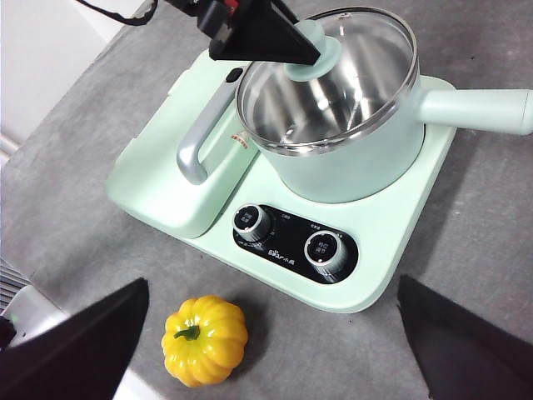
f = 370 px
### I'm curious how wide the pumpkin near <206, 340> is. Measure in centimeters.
about 8.2 cm

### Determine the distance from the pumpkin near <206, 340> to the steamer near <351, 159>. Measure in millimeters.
about 205 mm

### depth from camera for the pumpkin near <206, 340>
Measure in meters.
about 0.340 m

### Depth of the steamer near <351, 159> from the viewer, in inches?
about 11.7 in

